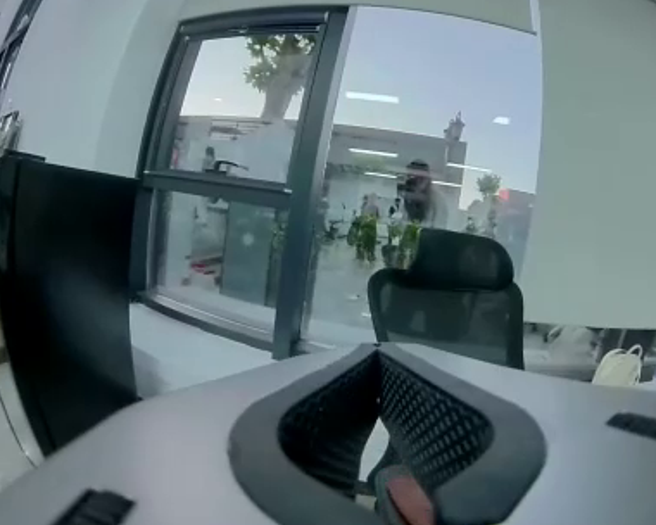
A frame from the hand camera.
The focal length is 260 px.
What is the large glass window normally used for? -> It is normally used to let daylight into a room and to allow people to see outside.
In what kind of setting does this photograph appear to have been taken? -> An indoor office.
does the spot at (503, 87) exceed 40 cm in distance from the camera -> Yes.
From where this photo was taken, how far away is the spot at (447, 194)? -> 87.6 cm.
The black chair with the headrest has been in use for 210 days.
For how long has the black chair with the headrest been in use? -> 210 days.
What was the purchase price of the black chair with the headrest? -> The purchase price of the chair cannot be determined from the photograph.
